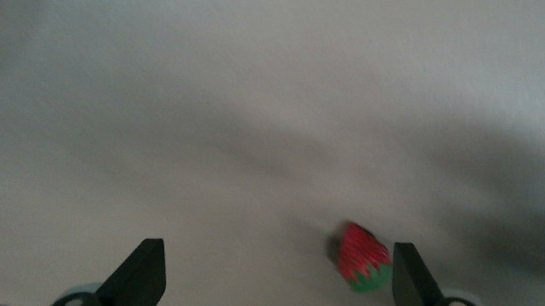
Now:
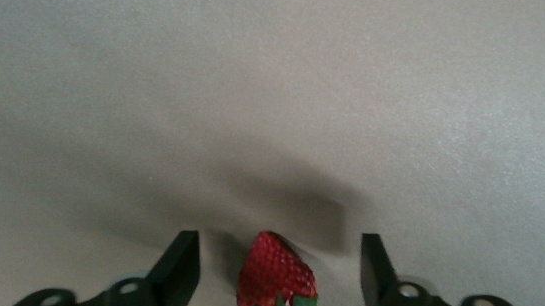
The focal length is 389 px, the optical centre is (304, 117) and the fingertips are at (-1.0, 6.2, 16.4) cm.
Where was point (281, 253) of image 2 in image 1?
[365, 237]
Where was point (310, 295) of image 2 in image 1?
[388, 262]
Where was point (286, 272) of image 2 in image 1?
[371, 248]
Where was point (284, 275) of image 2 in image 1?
[370, 250]
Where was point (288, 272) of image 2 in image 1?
[372, 248]
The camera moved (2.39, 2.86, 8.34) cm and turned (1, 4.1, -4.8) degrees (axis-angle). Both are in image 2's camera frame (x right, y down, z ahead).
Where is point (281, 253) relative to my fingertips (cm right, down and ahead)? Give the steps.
In image 1: (365, 237)
Lens distortion: small
Without the rotation = (365, 237) rotated by (-1, -4.1, 4.8) degrees = (327, 247)
Shift in x = 327 − 281 = 46 px
Pixels from centre = 327 − 304 = 23 px
Depth = (focal length × move right − pixels from centre × move ahead) / shift = (389 × 2.39 − 23 × 8.34) / 46 = (929.71 − 191.82) / 46 = 737.89 / 46 = 16.0 cm
Right of the camera = (x − centre x) × depth / focal length = (281 − 304) × 16.0 / 389 = -0.9 cm
Down from the camera = (y − centre y) × depth / focal length = (253 − 117) × 16.0 / 389 = 5.6 cm
From the fingertips = (right, down, depth) − fingertips = (-0.9, 5.6, 16.0) − (-1.0, 6.2, 16.4) = (0.1, -0.6, -0.4) cm
Between the fingers? yes
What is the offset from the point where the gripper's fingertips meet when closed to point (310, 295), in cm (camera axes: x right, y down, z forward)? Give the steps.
In image 1: (388, 262)
Lens distortion: small
Without the rotation = (388, 262) rotated by (-1, -4.1, 4.8) degrees = (347, 273)
Shift in x = 347 − 310 = 37 px
Pixels from centre = 347 − 304 = 43 px
Depth = (focal length × move right − pixels from centre × move ahead) / shift = (389 × 2.39 − 43 × 8.34) / 37 = (929.71 − 358.62) / 37 = 571.09 / 37 = 15.4 cm
Right of the camera = (x − centre x) × depth / focal length = (310 − 304) × 15.4 / 389 = 0.2 cm
Down from the camera = (y − centre y) × depth / focal length = (295 − 117) × 15.4 / 389 = 7.0 cm
From the fingertips = (right, down, depth) − fingertips = (0.2, 7.0, 15.4) − (-1.0, 6.2, 16.4) = (1.2, 0.8, -1.0) cm
Between the fingers? yes
